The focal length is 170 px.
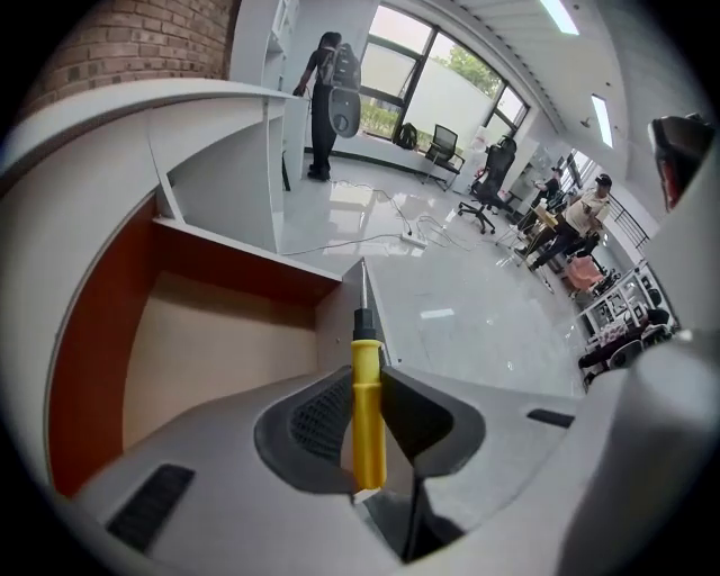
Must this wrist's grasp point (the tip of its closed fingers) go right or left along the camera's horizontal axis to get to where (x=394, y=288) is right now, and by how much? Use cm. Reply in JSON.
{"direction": "right", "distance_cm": 19.0}

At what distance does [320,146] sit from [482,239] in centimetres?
215.4

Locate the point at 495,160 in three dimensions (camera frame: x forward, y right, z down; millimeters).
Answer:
(1453, 1650, -1598)

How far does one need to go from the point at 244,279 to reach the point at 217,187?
60.3 centimetres

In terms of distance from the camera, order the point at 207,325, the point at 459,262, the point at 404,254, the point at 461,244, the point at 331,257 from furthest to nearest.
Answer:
the point at 461,244 > the point at 459,262 > the point at 404,254 > the point at 331,257 > the point at 207,325

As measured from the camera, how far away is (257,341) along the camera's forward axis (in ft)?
0.821

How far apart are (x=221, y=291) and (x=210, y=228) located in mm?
675

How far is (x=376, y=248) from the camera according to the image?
45.49 inches

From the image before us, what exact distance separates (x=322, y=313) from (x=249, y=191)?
635 millimetres

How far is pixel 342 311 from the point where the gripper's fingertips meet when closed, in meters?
0.167

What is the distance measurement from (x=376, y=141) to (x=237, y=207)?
2.622 metres

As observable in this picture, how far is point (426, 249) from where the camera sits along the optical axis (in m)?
1.327

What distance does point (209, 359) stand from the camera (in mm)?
188

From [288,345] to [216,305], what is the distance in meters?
0.139

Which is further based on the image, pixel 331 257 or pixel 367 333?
pixel 331 257

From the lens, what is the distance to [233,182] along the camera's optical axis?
511 millimetres

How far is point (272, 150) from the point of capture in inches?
26.18

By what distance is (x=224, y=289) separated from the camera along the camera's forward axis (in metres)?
0.245

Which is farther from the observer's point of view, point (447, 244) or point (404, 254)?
point (447, 244)

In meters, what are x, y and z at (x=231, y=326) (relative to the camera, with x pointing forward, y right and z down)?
(0.231, -0.205, 0.058)

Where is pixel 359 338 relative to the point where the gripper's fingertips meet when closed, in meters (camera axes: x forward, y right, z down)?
(0.001, -0.009, -0.022)

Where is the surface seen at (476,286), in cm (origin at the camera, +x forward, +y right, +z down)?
(125.2, 95.6, -3.6)

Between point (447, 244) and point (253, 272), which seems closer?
point (253, 272)

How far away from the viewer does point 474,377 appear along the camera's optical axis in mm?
791

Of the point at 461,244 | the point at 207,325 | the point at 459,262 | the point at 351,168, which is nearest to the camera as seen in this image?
the point at 207,325

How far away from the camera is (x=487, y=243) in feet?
6.118

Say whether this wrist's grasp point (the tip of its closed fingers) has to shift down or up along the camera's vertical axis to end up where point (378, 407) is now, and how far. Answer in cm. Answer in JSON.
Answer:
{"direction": "down", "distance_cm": 2.1}
